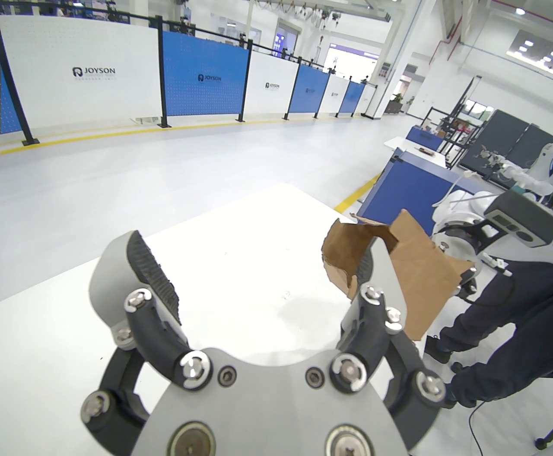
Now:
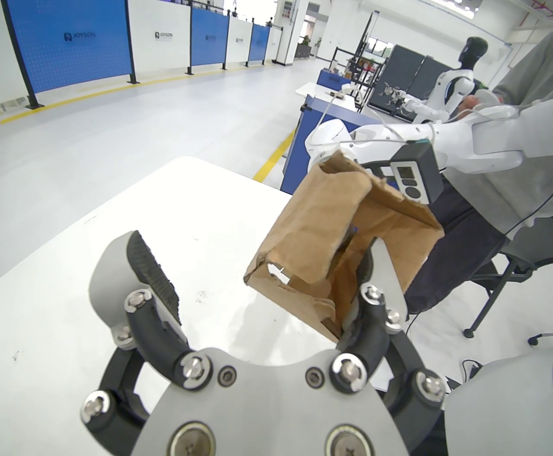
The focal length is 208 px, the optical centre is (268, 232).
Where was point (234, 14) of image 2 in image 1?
[333, 71]
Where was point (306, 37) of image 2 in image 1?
[398, 95]
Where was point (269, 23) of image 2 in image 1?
[364, 81]
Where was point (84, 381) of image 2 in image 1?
[191, 329]
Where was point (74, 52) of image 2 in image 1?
[202, 91]
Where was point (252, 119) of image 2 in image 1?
[333, 163]
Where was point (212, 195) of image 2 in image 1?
[303, 218]
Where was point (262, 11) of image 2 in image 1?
[358, 70]
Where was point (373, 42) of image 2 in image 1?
[471, 105]
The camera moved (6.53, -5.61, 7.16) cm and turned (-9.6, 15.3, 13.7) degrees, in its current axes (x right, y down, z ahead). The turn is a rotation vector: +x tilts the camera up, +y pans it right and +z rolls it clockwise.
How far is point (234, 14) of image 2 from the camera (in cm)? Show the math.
Match in image 1: (333, 71)
Lens distortion: too large to triangulate
Depth by eye ≈ 386.8 cm
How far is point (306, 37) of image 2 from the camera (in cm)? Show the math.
Match in image 1: (398, 95)
Lens distortion: too large to triangulate
Depth by eye ≈ 554.9 cm
